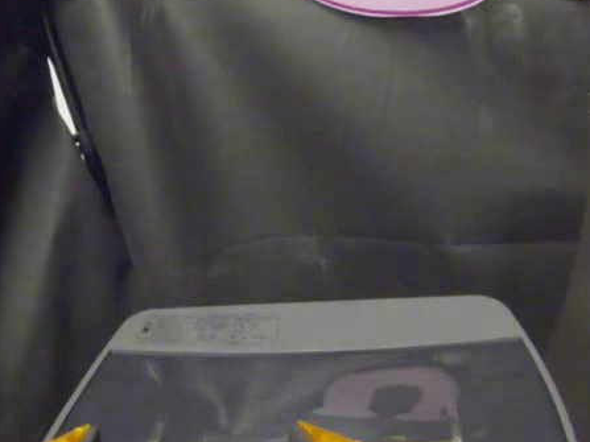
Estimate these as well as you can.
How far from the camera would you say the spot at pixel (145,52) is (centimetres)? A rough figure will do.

Approx. 24 cm

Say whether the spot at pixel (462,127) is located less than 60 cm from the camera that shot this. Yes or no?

Yes

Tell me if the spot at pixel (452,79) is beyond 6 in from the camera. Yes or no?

Yes

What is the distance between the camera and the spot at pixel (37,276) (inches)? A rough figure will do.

Approx. 11 in

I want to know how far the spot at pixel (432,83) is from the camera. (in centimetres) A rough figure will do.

Approx. 25 cm

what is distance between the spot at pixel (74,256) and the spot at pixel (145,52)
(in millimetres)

Approx. 171 mm

